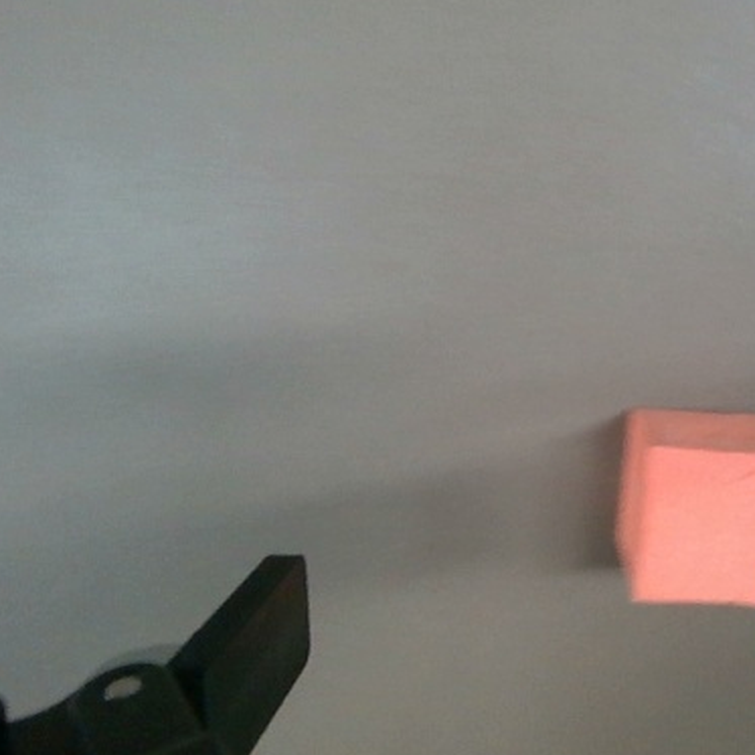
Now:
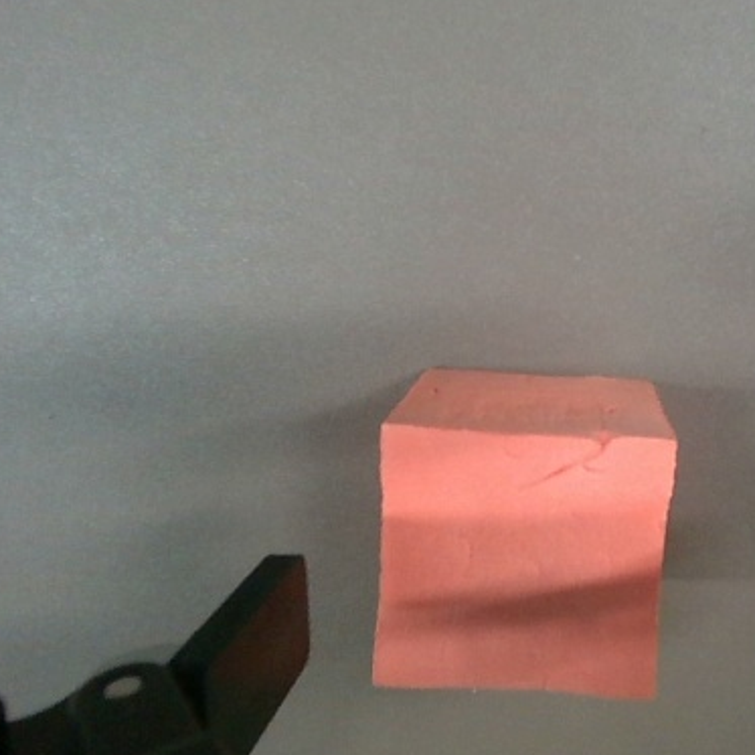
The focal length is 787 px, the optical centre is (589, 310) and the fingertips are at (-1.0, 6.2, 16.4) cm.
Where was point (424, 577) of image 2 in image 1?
[660, 543]
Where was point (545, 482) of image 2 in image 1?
[741, 481]
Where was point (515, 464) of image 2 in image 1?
[720, 469]
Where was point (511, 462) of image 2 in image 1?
[717, 468]
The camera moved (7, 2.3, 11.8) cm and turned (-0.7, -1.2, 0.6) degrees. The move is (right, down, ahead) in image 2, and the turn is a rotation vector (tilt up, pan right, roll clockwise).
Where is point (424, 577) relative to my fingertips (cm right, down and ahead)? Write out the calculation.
Match in image 1: (660, 543)
Lens distortion: small
Without the rotation = (660, 543) rotated by (0.7, 1.2, -0.6) degrees = (679, 532)
Disparity in x = 679 - 424 = 255 px
Pixels from centre = 679 - 589 = 90 px
Depth = (focal length · move right - pixels from centre · move ahead) / disparity = (787 · 7 - 90 · 11.8) / 255 = (5509 - 1062) / 255 = 4447 / 255 = 17.4 cm
Right of the camera = (x - centre x) · depth / focal length = (424 - 589) · 17.4 / 787 = -3.6 cm
Down from the camera = (y - centre y) · depth / focal length = (577 - 310) · 17.4 / 787 = 5.9 cm
Offset = (right, down, depth) - fingertips = (-3.6, 5.9, 17.4) - (-1.0, 6.2, 16.4) = (-2.6, -0.3, 1.0) cm
Between the fingers? maybe
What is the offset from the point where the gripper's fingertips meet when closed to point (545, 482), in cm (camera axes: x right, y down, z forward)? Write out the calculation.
Match in image 1: (741, 481)
Lens distortion: small
Without the rotation = (741, 481) rotated by (0.7, 1.2, -0.6) degrees = (759, 470)
Disparity in x = 759 - 545 = 214 px
Pixels from centre = 759 - 589 = 170 px
Depth = (focal length · move right - pixels from centre · move ahead) / disparity = (787 · 7 - 170 · 11.8) / 214 = (5509 - 2006) / 214 = 3503 / 214 = 16.4 cm
Right of the camera = (x - centre x) · depth / focal length = (545 - 589) · 16.4 / 787 = -0.9 cm
Down from the camera = (y - centre y) · depth / focal length = (482 - 310) · 16.4 / 787 = 3.6 cm
Offset = (right, down, depth) - fingertips = (-0.9, 3.6, 16.4) - (-1.0, 6.2, 16.4) = (0.1, -2.6, 0.0) cm
Between the fingers? no
